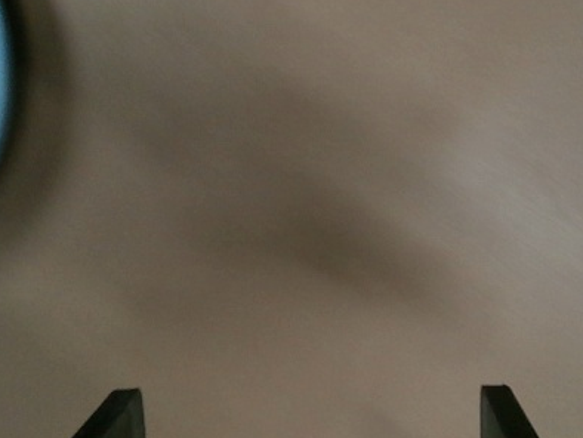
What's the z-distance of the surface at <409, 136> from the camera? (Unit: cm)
23.5cm.
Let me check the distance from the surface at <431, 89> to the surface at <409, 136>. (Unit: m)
0.022m.
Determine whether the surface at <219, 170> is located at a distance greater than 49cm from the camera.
No.
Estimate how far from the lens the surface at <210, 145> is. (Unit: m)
0.249m.
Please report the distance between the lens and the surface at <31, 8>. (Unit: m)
0.256m.
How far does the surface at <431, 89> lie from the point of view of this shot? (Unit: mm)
231mm.
